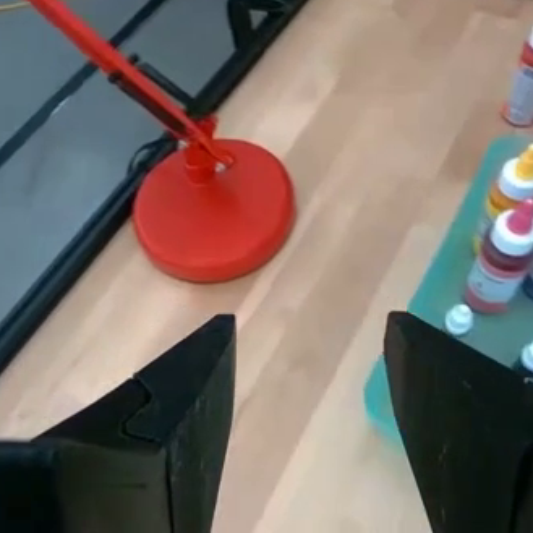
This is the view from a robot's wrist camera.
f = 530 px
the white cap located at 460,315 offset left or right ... Right 4.9 inches
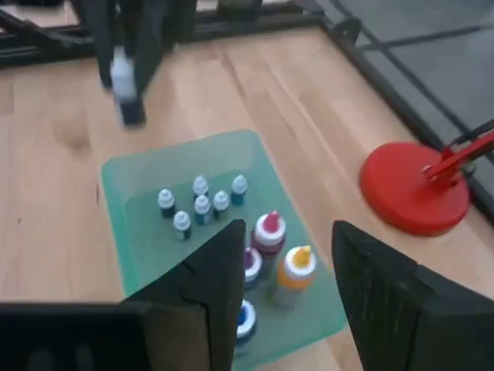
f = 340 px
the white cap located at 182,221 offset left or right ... Left 3.8 inches
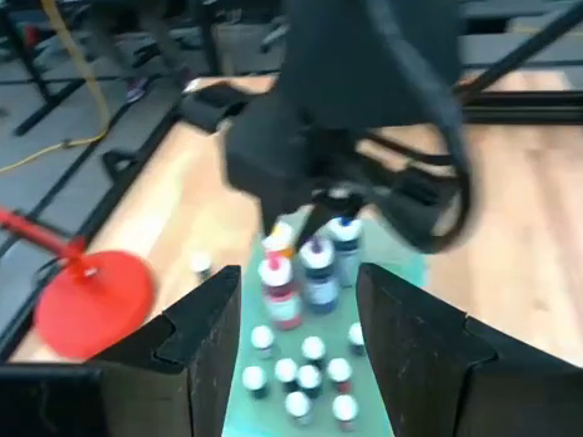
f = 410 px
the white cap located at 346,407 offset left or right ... Right 2.4 inches
